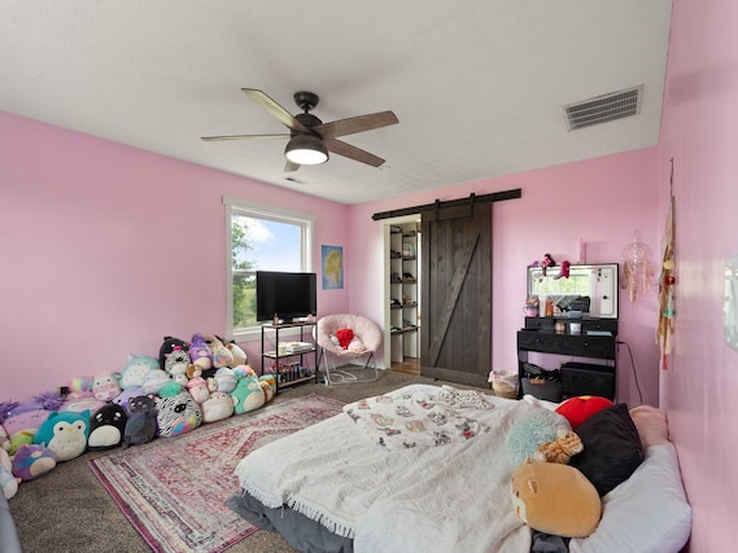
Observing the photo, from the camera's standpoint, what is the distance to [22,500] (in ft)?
7.05

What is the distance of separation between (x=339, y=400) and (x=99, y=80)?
3423mm

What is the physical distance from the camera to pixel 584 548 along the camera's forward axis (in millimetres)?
1115

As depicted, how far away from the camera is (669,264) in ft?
4.97

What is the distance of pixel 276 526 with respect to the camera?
179 cm

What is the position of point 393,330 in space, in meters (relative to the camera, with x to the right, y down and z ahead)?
(0.41, 0.90, 5.83)

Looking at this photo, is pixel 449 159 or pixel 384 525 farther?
pixel 449 159

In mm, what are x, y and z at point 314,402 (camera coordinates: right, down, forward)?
(-591, 1372, 3871)

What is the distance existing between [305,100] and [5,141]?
239 centimetres

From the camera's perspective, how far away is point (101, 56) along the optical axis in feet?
6.81

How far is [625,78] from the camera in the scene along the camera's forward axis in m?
2.26

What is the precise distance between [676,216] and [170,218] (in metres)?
4.03

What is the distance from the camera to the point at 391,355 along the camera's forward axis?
5.83m

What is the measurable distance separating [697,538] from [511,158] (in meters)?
3.43

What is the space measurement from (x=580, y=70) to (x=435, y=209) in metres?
2.71

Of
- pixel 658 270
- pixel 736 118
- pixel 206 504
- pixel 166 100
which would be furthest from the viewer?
pixel 658 270

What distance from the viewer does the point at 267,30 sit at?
6.12 ft

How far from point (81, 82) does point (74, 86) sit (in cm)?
9

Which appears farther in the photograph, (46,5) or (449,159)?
(449,159)

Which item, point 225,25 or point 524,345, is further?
point 524,345

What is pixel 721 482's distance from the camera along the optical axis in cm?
66

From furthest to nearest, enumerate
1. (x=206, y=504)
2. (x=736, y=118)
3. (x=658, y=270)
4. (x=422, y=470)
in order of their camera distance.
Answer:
(x=658, y=270) → (x=206, y=504) → (x=422, y=470) → (x=736, y=118)

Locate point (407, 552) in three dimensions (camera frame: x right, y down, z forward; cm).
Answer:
(13, 94, 120)
